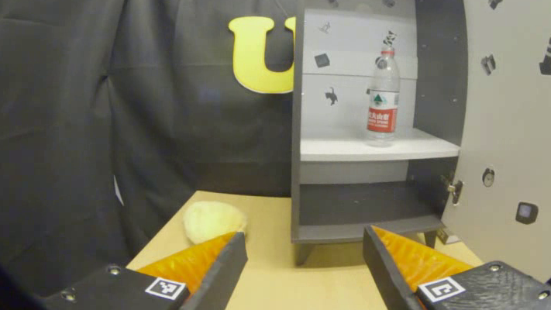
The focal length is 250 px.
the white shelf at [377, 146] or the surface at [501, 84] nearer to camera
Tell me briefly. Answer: The surface at [501, 84], it seems.
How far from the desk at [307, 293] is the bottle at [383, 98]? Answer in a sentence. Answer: My estimate is 0.519 metres.
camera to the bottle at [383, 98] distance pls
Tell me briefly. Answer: 0.463 metres or so.
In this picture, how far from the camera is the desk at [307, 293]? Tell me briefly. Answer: 0.479 metres from the camera.
